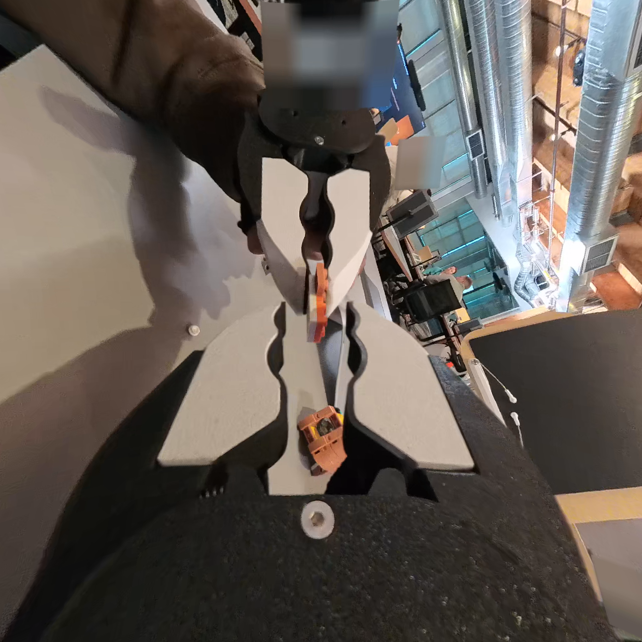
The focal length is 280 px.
Of the point at (x=637, y=25) and the point at (x=177, y=268), nearest the camera position is the point at (x=177, y=268).
Of the point at (x=21, y=201) and the point at (x=483, y=408), the camera is closer to the point at (x=483, y=408).
Of the two, the point at (x=140, y=271) and the point at (x=153, y=393), the one nearest the camera is the point at (x=153, y=393).
From the viewpoint of this photo, the point at (x=125, y=145) is 23 centimetres away.
In the real scene, the point at (x=483, y=408) and the point at (x=125, y=145) are separated by 30 centimetres, point to point.
